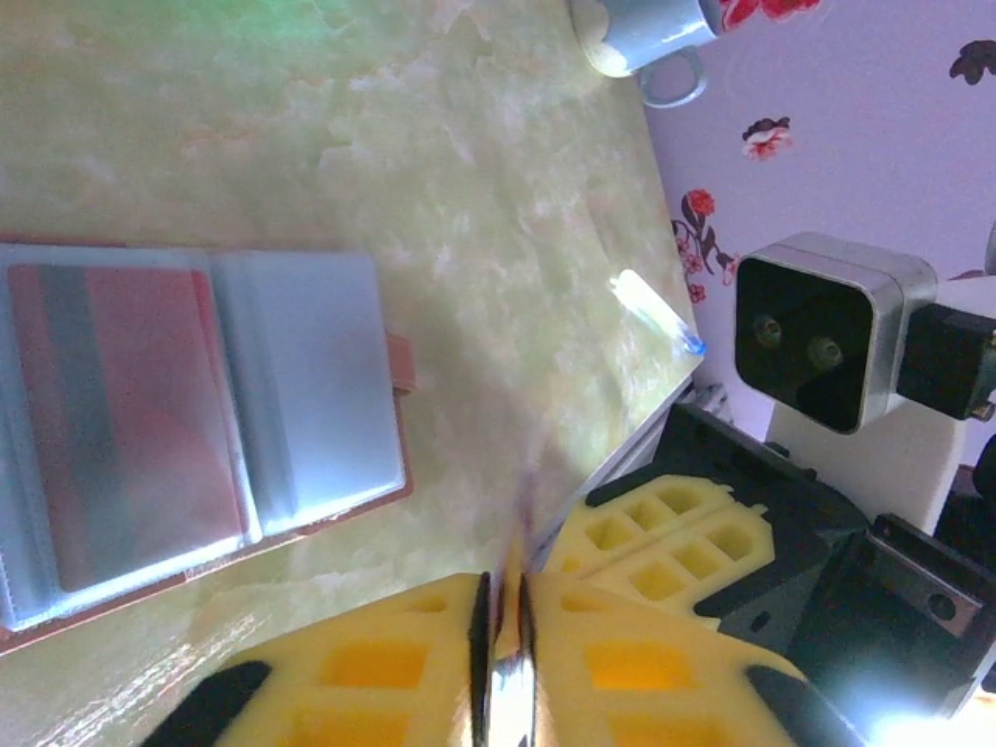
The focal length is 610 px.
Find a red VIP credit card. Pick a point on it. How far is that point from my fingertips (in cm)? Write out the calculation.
Where the fingertips would meet: at (505, 564), depth ≈ 9.5 cm
Red VIP credit card: at (119, 343), depth ≈ 17.1 cm
Forward = object depth − fingertip depth = 17.1 − 9.5 = 7.6 cm
Right of the fingertips ≈ -10.8 cm
Down from the fingertips ≈ -3.8 cm
Distance = √(forward² + right² + down²) = √(7.6² + (-10.8)² + (-3.8)²) = 13.7 cm
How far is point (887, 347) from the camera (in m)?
0.14
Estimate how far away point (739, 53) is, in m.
0.57
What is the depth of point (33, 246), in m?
0.16
